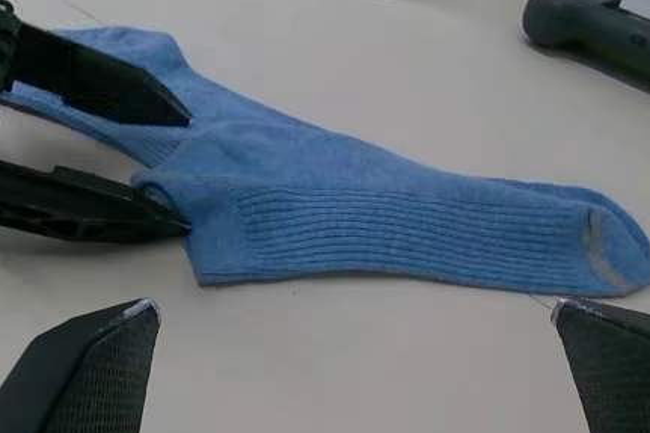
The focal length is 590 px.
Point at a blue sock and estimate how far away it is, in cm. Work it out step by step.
Pixel: (287, 199)
Edges: (11, 95), (546, 292)
Apparent size = √((546 − 11)² + (292 − 95)²) = 570 px
Physical size ≈ 25.0 cm
Distance from the camera = focal length × physical size / apparent size = 590 × 25.0 / 570 = 25.9 cm
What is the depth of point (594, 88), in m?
0.433
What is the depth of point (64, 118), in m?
0.264
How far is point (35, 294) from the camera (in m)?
0.194
